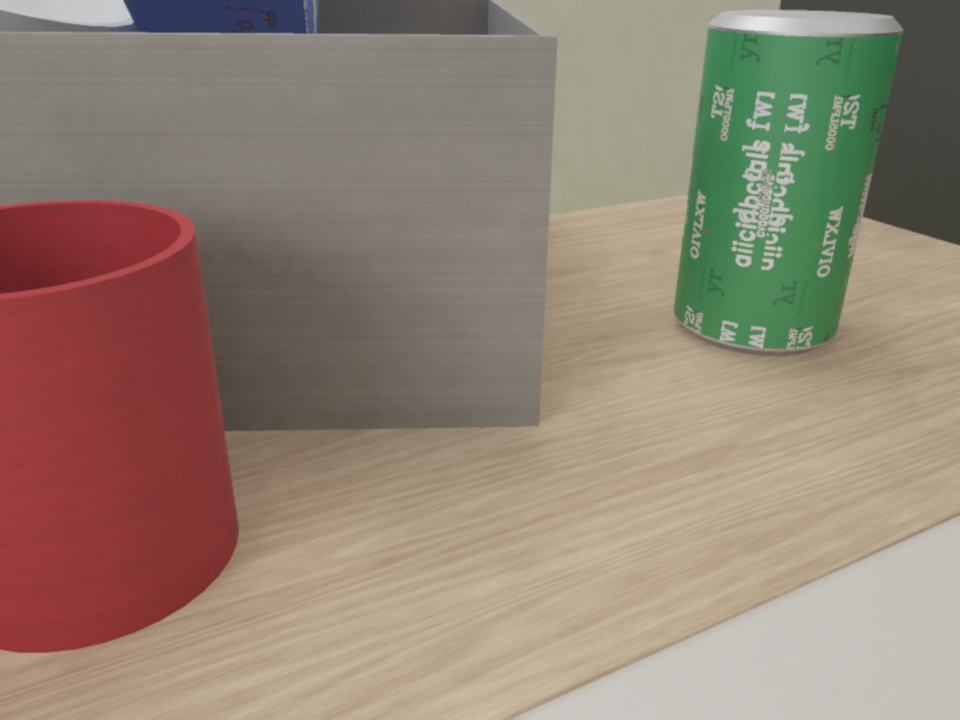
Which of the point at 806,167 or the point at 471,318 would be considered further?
the point at 806,167

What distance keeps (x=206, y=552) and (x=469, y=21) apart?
1.152ft

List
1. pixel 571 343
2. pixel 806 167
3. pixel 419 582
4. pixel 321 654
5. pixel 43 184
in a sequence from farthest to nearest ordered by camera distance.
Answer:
pixel 571 343, pixel 806 167, pixel 43 184, pixel 419 582, pixel 321 654

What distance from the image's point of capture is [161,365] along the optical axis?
17.0cm

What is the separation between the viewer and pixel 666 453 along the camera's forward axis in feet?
0.838

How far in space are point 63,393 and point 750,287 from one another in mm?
238

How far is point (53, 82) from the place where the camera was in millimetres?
216

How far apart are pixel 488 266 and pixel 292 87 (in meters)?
0.074

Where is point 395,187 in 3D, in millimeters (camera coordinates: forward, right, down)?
(233, -24, -49)

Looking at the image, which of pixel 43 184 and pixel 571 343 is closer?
pixel 43 184

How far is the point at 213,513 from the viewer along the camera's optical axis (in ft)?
0.645

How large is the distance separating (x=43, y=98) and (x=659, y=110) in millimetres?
2868

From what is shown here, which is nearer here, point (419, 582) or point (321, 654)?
point (321, 654)

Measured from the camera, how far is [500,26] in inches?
14.27

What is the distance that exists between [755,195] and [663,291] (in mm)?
94

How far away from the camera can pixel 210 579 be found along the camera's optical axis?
19.9cm

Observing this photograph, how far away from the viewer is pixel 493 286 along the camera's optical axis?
24.7 cm

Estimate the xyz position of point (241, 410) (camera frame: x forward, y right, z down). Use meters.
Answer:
(0.262, -0.076, 0.016)

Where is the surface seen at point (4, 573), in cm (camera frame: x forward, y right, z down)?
(17.0, -9.9, 4.4)

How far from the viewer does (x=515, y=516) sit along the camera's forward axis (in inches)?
8.88

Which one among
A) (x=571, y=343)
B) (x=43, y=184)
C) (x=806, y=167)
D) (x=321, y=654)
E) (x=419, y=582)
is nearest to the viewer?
(x=321, y=654)

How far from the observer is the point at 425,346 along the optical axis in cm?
25.5

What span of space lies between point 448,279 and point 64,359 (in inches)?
4.60
